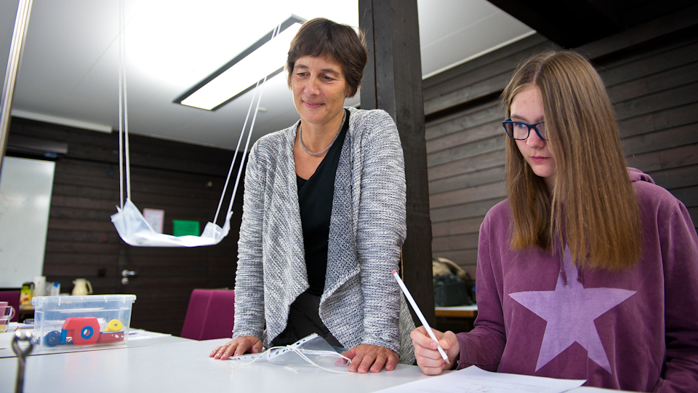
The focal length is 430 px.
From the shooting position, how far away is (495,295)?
95cm

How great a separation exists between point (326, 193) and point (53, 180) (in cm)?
490

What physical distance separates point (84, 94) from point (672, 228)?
4821mm

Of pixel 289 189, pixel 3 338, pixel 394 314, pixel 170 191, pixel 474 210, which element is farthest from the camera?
pixel 170 191

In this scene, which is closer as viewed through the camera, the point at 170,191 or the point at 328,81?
the point at 328,81

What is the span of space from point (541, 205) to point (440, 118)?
3144mm

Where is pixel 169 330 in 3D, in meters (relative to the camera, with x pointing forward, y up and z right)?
(5.41, -1.69, -2.25)

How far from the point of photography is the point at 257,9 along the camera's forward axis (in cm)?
288

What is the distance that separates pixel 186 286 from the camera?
5.71 metres

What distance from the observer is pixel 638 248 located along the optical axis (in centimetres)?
74

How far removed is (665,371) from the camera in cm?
72

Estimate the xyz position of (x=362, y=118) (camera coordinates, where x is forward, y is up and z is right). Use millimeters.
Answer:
(1128, 205, 35)

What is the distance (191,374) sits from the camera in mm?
800

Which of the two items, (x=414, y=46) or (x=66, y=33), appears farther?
(x=66, y=33)

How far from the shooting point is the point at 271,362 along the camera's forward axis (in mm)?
909

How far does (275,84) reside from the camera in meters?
3.97

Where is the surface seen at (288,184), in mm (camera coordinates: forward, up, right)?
(1112, 31, -157)

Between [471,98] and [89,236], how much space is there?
14.6 ft

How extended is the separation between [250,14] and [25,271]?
3.73 metres

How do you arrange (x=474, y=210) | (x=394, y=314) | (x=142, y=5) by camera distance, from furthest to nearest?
1. (x=474, y=210)
2. (x=142, y=5)
3. (x=394, y=314)

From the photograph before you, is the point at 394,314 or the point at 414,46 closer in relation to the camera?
the point at 394,314

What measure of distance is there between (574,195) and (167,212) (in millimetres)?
5626

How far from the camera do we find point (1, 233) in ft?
14.5
